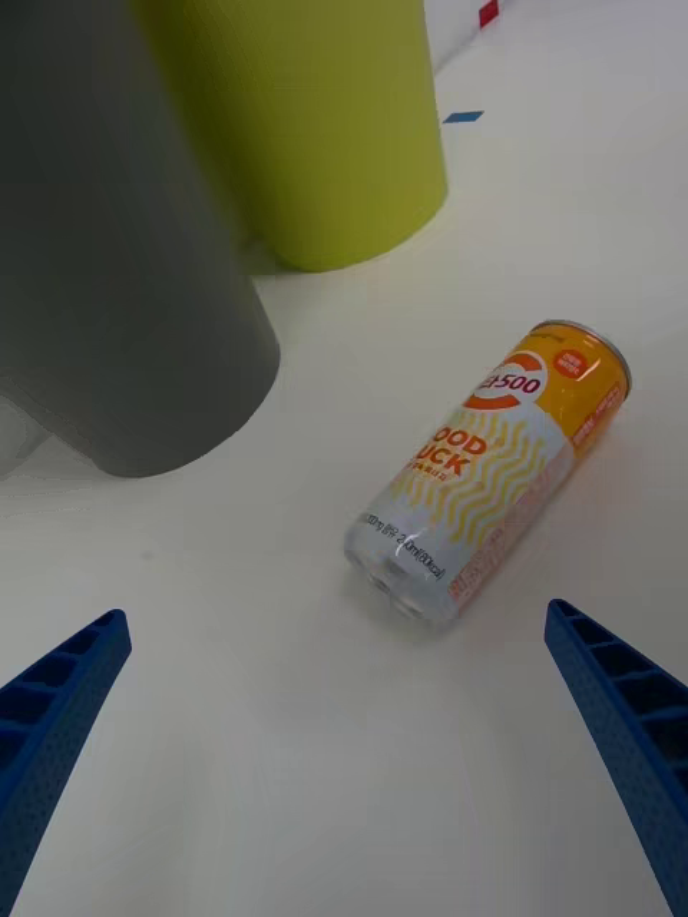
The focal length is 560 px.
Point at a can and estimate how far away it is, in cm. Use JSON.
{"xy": [492, 472], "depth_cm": 21.1}
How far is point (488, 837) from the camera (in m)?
0.180
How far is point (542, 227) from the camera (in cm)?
38.0
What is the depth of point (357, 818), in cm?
19.7
